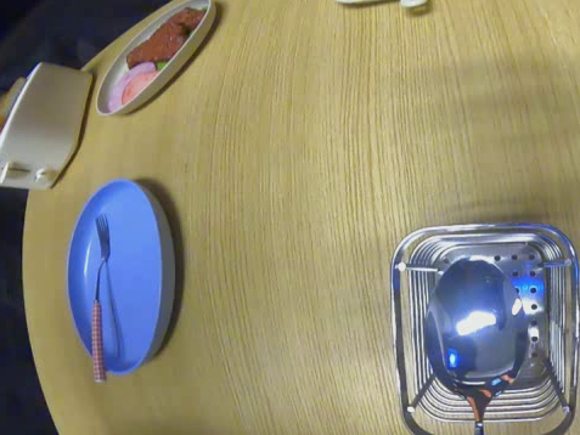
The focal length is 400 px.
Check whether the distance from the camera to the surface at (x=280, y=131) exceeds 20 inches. no
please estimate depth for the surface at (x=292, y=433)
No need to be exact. 12 inches
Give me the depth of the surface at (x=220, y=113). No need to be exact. 15 inches
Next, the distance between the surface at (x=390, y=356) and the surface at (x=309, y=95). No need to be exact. 10 inches
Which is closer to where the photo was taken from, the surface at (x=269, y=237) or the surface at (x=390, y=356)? the surface at (x=390, y=356)
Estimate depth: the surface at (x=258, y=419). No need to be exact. 12 inches
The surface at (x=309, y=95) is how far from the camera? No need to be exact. 13 inches
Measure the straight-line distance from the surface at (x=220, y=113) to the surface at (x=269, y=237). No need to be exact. 6 inches
